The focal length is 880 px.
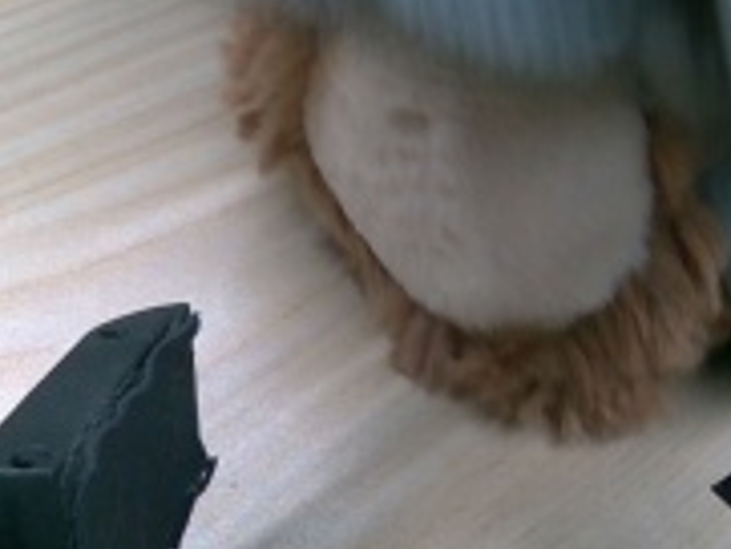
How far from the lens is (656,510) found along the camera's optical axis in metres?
0.123

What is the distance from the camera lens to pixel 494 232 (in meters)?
0.115

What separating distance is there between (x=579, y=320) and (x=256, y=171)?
66 mm

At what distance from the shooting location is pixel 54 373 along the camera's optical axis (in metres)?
0.082

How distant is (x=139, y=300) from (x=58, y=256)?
0.054 feet

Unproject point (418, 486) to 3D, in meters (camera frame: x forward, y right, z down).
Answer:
(0.123, 0.008, 0.030)

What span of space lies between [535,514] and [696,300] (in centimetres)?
3.8

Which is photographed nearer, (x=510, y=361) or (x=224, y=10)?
(x=510, y=361)

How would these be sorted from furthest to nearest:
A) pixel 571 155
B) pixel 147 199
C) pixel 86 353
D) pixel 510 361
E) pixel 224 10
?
pixel 224 10 → pixel 147 199 → pixel 510 361 → pixel 571 155 → pixel 86 353

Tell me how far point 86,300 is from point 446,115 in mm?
66

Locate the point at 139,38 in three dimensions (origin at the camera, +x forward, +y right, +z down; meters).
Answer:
(0.184, -0.046, -0.048)

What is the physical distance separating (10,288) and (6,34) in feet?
0.219

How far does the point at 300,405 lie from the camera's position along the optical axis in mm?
130

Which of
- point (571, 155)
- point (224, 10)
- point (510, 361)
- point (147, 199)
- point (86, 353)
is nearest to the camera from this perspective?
point (86, 353)

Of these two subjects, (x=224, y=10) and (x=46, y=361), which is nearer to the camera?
(x=46, y=361)

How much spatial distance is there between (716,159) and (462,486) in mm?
57

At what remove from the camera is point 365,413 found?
0.130m

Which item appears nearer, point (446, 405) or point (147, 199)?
point (446, 405)

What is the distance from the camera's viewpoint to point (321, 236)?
15.2 cm

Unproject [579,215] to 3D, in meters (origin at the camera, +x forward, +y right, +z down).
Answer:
(0.114, 0.028, -0.008)

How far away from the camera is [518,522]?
12.0 centimetres

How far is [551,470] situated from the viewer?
0.413 feet

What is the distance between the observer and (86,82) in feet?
0.567
